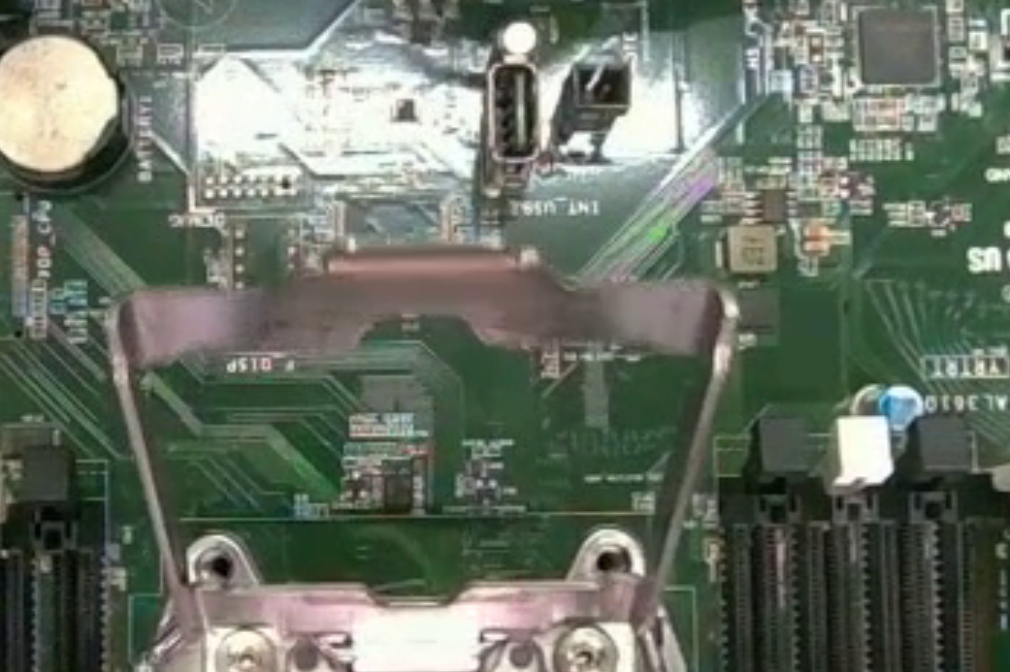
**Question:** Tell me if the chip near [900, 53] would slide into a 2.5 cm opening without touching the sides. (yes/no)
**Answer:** Yes

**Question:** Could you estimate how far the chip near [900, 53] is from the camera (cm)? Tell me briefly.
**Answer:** Its depth is about 17 cm.

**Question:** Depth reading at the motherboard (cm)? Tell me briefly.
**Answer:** 17 cm.

